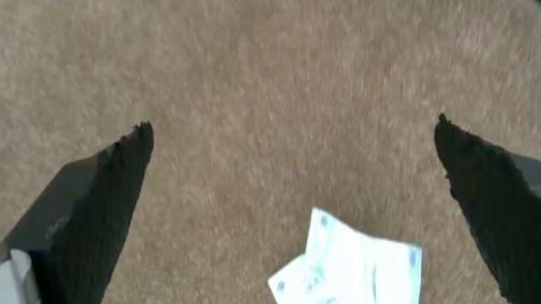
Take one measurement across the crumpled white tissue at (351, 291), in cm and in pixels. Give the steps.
True span: about 11.0 cm
Edges: (269, 279), (418, 302)
Apparent span = sqrt((418 - 269)^2 + (302 - 279)^2) = 151 px
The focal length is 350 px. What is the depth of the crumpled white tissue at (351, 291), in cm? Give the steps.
Depth = focal length * true span / apparent span = 350 * 11.0 / 151 = 25.5 cm
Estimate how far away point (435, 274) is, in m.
0.278
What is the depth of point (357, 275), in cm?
25.9
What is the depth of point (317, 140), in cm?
31.0
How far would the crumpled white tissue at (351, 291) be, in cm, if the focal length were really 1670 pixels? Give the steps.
Depth = focal length * true span / apparent span = 1670 * 11.0 / 151 = 121.7 cm
